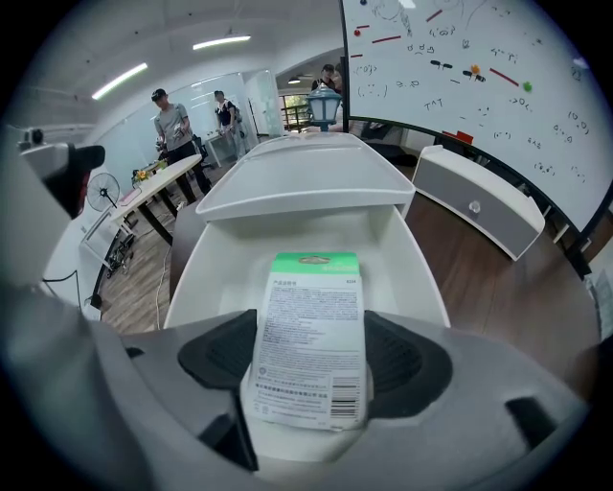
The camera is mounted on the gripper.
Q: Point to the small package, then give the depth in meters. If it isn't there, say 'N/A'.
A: (x=311, y=337), 0.08 m
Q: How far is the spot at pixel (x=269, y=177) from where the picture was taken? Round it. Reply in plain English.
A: Somewhere near 0.15 m.
